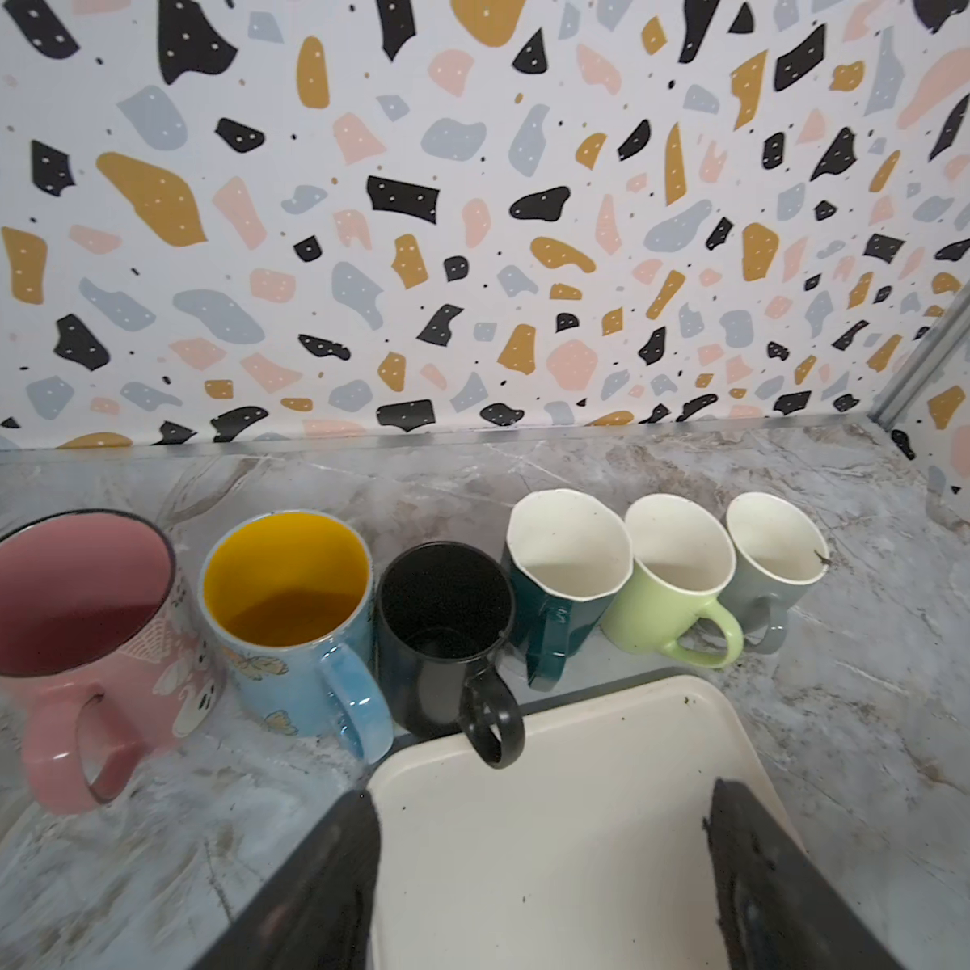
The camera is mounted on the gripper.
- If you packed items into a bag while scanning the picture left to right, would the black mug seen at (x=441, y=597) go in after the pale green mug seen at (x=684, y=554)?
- No.
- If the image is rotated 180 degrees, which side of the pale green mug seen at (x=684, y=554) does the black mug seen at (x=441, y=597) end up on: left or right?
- Right.
